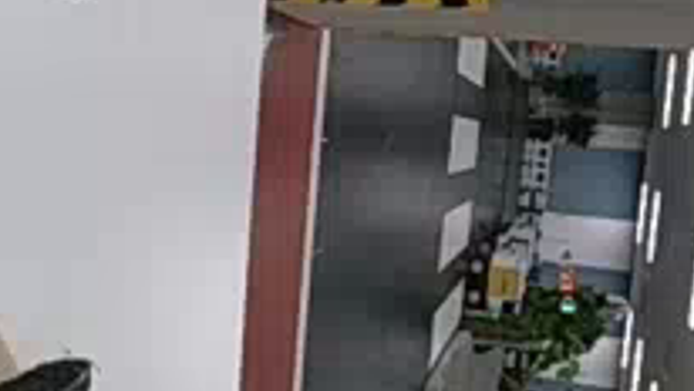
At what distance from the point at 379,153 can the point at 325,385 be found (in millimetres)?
1389

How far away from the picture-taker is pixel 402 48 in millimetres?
4636

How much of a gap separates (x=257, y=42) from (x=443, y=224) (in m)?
6.271

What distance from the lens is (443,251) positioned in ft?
22.911

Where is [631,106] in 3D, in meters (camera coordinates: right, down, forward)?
(5.192, -1.627, 12.997)

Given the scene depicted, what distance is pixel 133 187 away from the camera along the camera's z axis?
1.610 feet

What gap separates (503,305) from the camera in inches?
356.84

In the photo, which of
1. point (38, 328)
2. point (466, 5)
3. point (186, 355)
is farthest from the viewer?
point (466, 5)

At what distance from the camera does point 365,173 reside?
4.132m

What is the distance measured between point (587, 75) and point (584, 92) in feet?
1.028

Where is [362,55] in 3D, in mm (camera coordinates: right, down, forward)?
(84, -731, 3799)

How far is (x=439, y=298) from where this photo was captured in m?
6.971

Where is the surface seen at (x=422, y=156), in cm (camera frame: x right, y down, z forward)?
(59.1, -30.0, 560.7)

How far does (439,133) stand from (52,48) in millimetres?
5815

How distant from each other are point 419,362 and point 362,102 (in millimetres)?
3107

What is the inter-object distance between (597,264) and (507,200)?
262.9 cm

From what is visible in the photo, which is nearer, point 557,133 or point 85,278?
point 85,278

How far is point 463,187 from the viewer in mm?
7631

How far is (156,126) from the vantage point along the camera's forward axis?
508 mm

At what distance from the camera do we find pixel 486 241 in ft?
32.946

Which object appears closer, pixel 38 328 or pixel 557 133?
pixel 38 328

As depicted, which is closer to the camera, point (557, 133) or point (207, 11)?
point (207, 11)

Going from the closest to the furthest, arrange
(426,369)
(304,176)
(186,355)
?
(186,355)
(304,176)
(426,369)
